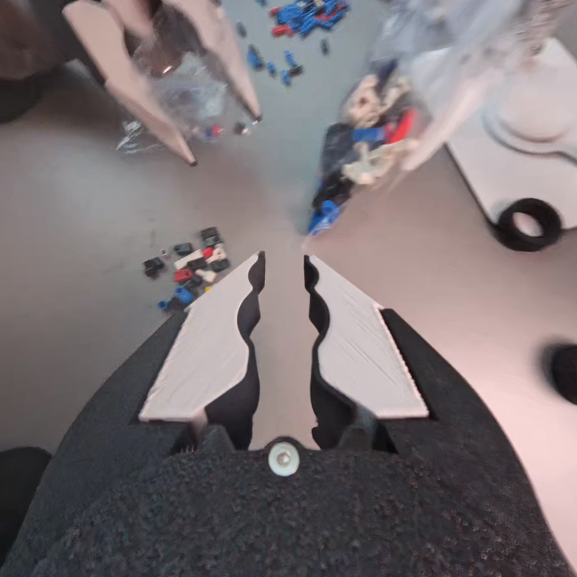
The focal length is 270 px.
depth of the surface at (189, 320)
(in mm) I'd say 90 mm.
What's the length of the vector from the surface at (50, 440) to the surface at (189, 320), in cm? It comes to 20 cm.
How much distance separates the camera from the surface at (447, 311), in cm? That's 22 cm.
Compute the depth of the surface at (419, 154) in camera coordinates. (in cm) I'd say 13 cm.
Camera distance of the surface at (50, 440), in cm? 20 cm from the camera.
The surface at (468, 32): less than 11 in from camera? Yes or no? Yes.
